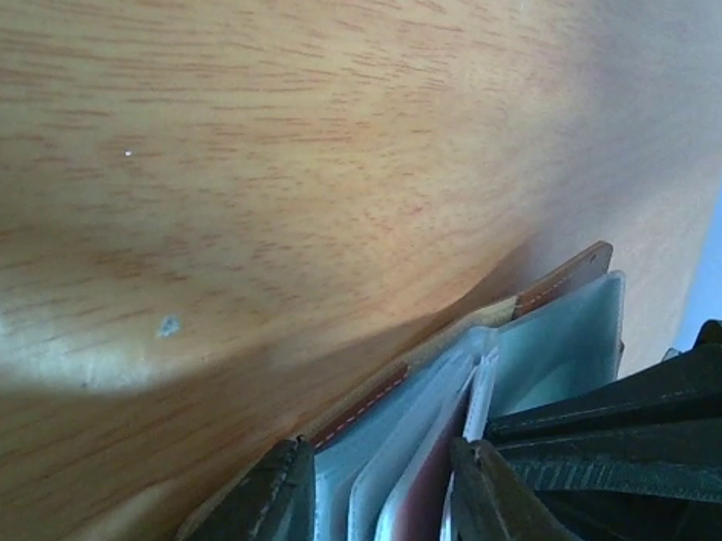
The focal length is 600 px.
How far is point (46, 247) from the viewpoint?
6.0 cm

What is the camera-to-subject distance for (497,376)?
14.7cm

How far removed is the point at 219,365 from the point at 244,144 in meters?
0.03

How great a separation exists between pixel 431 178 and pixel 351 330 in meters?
0.03

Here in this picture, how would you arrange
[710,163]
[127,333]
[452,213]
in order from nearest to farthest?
[127,333]
[452,213]
[710,163]

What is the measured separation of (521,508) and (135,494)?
49 millimetres

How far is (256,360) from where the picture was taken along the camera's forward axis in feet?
0.30

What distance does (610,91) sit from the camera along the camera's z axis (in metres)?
0.20

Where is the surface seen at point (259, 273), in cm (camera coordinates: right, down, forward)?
(-1.4, 0.0, 8.6)

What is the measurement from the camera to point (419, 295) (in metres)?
0.13

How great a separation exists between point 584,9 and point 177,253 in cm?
13.7

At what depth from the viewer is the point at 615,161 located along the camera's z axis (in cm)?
22.7

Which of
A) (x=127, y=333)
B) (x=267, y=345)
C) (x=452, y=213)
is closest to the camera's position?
(x=127, y=333)

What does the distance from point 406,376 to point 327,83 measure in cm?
6.4

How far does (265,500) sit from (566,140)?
0.14 m

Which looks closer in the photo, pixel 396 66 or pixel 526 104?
pixel 396 66

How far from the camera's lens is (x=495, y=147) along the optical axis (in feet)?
0.45

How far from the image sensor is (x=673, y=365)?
0.537 ft

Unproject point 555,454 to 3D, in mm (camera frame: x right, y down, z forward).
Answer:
(47, 44, 144)

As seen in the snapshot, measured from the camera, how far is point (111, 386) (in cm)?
7.1

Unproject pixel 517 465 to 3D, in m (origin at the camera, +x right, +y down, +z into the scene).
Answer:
(0.038, 0.047, 0.145)

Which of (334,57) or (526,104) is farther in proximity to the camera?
(526,104)

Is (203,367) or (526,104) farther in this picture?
(526,104)
